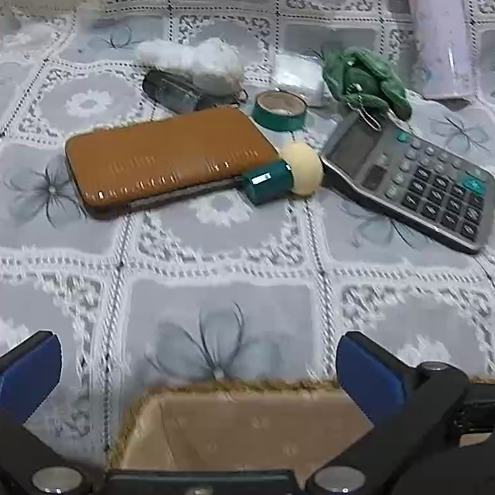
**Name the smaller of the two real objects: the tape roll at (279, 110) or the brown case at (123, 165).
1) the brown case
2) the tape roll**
2)

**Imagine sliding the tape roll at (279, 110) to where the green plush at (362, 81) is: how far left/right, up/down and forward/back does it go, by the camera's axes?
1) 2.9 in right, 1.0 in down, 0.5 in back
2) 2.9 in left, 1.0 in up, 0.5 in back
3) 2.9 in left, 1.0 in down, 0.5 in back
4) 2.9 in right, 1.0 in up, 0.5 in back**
4)

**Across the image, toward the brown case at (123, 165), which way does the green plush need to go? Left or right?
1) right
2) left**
2)

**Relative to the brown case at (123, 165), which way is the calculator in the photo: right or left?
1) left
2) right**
2)

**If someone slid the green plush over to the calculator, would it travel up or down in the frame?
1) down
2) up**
1)

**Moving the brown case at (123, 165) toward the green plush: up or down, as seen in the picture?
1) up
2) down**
1)

